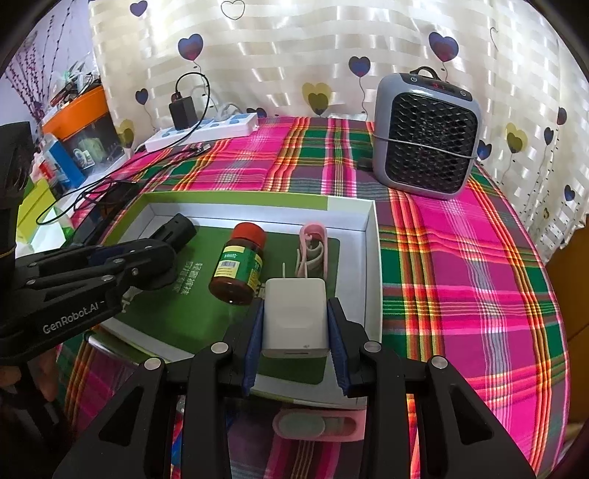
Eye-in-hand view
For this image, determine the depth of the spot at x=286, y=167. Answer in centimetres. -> about 27.4 cm
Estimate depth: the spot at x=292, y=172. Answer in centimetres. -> about 26.0 cm
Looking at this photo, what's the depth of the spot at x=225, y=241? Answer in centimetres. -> about 19.6 cm
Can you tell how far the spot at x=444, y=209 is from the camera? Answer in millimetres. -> about 214 mm
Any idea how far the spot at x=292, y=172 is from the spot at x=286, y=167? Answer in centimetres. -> about 1.9 cm
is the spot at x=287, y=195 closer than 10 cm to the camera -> nope
